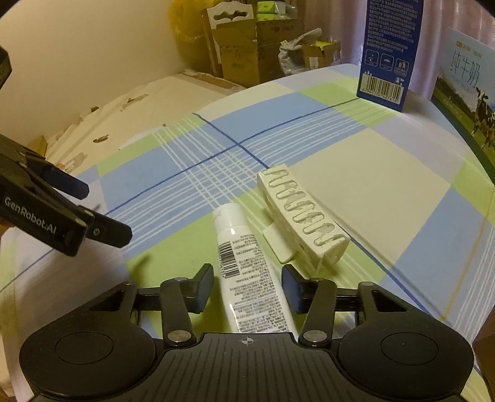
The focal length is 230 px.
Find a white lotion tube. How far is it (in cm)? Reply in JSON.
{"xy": [253, 296], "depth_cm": 13.8}
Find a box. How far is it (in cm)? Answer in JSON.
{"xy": [320, 55], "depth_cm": 75.3}
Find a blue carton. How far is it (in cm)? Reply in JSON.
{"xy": [389, 63], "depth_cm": 26.5}
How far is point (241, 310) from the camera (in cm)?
13.2
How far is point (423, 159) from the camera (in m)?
0.232
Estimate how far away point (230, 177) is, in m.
0.231
